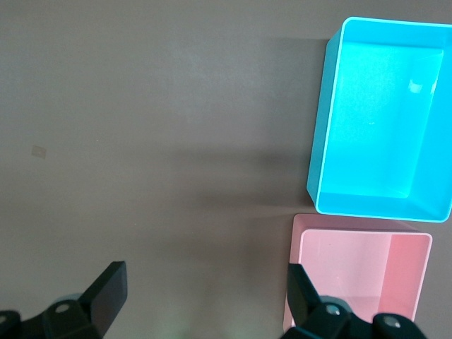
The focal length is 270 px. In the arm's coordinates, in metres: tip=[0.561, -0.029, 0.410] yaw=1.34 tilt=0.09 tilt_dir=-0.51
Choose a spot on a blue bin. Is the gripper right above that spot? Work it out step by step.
Blue bin: at (322, 141)
Where the gripper would land: (225, 160)
Offset right in the picture ≈ 0.173 m
Offset up in the picture ≈ 0.045 m
Picture right, in the arm's axes = (cos(yaw), sin(yaw)) = (cos(1.34), sin(1.34)) = (0.229, 0.973)
Picture up, in the arm's axes = (-sin(yaw), cos(yaw)) = (-0.973, 0.229)
Move = offset right · picture right + offset up · picture up = 0.173 · (0.229, 0.973) + 0.045 · (-0.973, 0.229) = (-0.004, 0.179) m
New position = tip + move = (0.561, -0.029) + (-0.004, 0.179) = (0.557, 0.150) m
Length of the move = √((-0.004)² + 0.179²) = 0.179 m
Lined up (within 0.02 m)? 0.179 ≥ 0.02, so no
